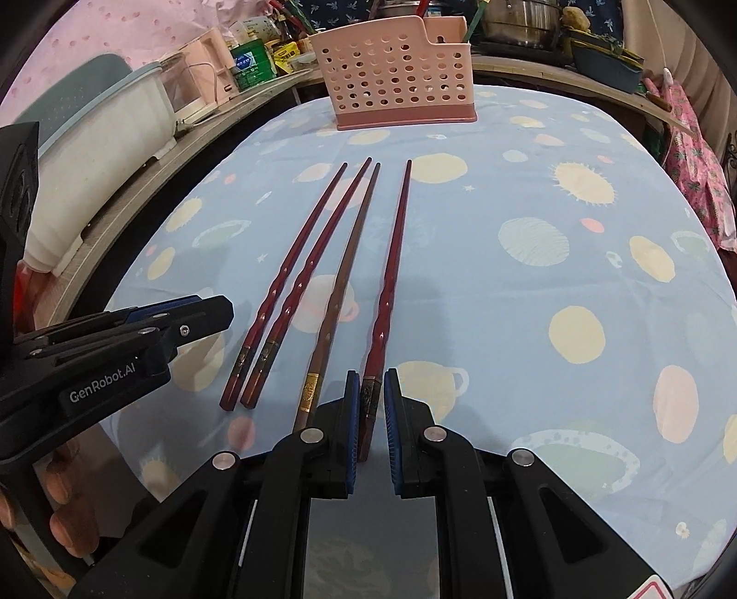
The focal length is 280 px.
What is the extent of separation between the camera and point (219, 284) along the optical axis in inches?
8.04

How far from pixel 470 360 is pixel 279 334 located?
106mm

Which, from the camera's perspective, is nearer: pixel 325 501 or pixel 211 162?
pixel 325 501

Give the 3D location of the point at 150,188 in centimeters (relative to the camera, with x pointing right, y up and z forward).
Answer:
(-30.8, 17.1, 28.5)

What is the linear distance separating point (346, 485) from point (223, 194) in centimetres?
35.3

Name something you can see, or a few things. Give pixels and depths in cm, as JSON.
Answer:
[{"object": "brown chopstick", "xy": [343, 276], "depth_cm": 17.6}, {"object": "holder", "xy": [400, 78], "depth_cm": 25.2}]

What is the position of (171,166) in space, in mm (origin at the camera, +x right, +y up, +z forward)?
(-295, 212, 305)

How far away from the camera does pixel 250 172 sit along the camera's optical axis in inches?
12.50

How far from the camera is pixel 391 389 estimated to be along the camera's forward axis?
10.5 cm

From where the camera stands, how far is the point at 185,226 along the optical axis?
284mm

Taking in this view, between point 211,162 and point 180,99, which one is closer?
point 211,162

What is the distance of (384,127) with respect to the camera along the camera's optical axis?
30.3cm

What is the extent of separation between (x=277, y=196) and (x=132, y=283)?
20.9 cm

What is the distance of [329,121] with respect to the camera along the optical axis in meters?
0.368

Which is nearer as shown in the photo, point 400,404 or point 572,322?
point 400,404

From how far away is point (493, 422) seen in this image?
0.112 meters

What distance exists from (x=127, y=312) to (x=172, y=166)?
33.1 centimetres

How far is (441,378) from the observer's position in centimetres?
13.0
